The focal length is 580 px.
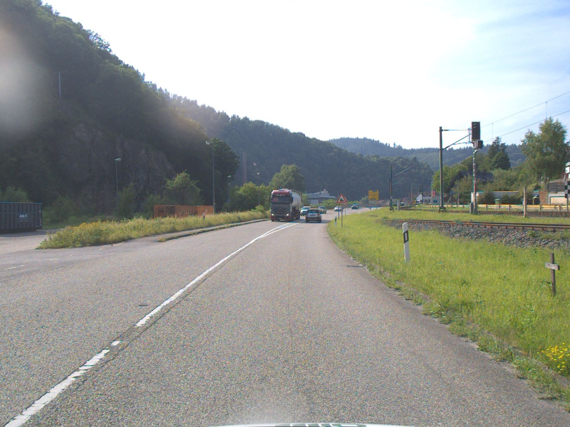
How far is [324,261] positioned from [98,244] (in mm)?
12598

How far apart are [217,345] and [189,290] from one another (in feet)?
15.1

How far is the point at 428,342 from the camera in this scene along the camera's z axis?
6.80m

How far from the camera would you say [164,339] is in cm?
693

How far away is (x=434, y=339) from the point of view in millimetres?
6949

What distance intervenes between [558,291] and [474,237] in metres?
12.3

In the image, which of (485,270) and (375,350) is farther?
(485,270)

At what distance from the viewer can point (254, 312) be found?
8.72 metres

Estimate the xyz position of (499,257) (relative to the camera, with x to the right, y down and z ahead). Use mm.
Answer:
(5632, 1093, 15074)

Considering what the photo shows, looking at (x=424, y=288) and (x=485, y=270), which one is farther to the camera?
(x=485, y=270)

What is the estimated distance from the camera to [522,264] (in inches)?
526

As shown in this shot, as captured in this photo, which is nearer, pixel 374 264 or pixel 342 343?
pixel 342 343

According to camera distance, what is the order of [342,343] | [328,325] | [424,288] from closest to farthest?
[342,343] < [328,325] < [424,288]

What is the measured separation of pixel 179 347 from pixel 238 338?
2.57 ft

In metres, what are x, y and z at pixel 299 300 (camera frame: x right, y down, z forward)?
(0.24, 1.44, 9.93)

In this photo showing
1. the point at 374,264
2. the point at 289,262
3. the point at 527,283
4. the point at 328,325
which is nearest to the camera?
the point at 328,325

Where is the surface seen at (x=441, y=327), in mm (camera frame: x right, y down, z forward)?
(2101, 1458, 7686)

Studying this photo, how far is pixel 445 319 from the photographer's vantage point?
8.07 metres

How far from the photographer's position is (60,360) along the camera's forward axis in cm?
589

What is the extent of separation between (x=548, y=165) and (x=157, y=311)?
78682 millimetres

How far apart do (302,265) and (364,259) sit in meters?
2.08

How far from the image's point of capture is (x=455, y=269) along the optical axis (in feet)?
39.1

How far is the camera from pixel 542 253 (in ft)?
45.9
